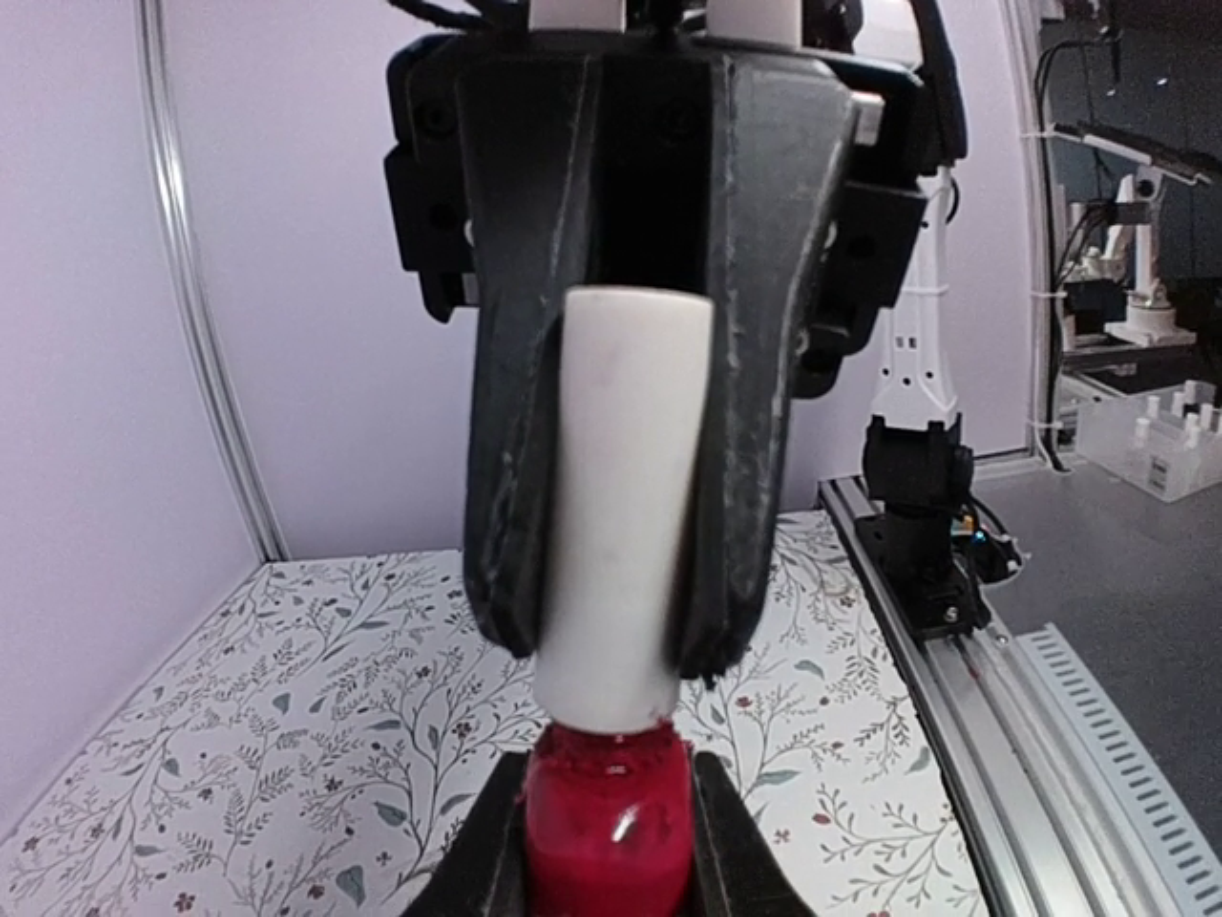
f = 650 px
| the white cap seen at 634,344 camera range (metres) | 0.06 |
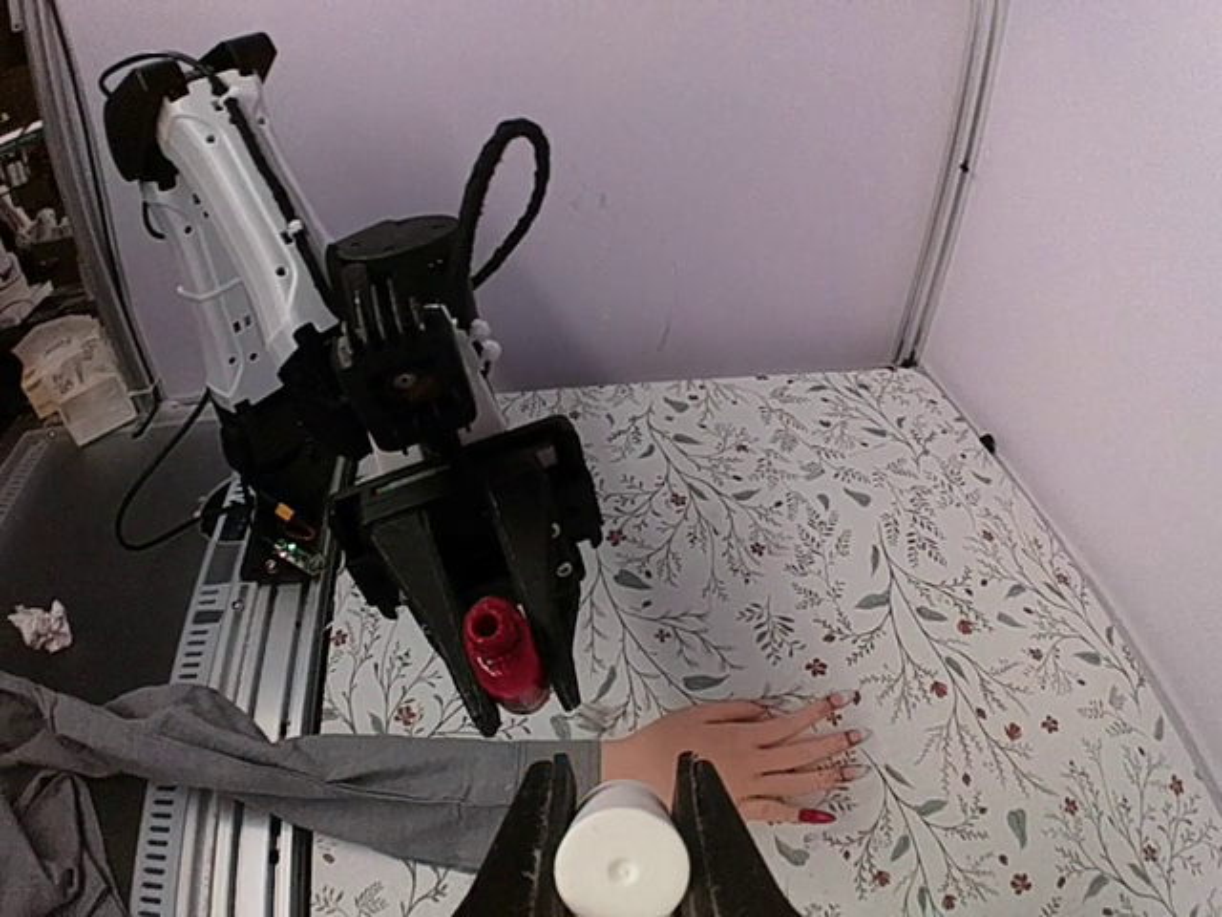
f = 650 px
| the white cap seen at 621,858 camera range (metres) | 0.06 |
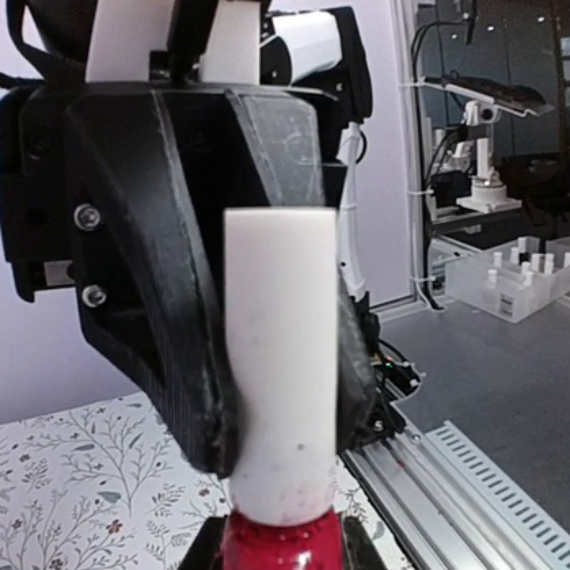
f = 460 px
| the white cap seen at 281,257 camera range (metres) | 0.06 |
